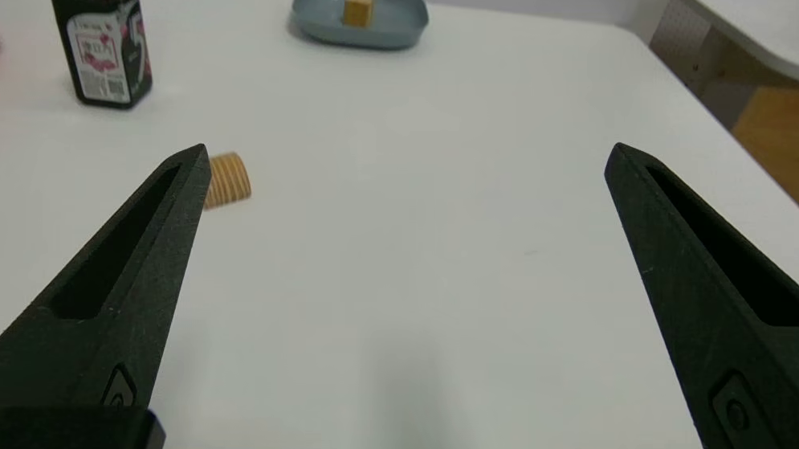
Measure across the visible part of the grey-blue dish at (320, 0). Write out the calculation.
True size ≈ 13.9 cm
Opposite edges: (292, 7), (427, 22)
Apparent size = √((427 − 292)² + (22 − 7)²) = 136 px
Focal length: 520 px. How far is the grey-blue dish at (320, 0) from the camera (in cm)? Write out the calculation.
Distance from the camera = focal length × true size / apparent size = 520 × 13.9 / 136 = 53.1 cm
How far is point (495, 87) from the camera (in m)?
0.460
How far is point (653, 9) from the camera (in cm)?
61.0
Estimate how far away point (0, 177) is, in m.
0.304
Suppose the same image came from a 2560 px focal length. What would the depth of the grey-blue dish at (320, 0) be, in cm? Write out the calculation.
Distance from the camera = focal length × true size / apparent size = 2560 × 13.9 / 136 = 261.6 cm
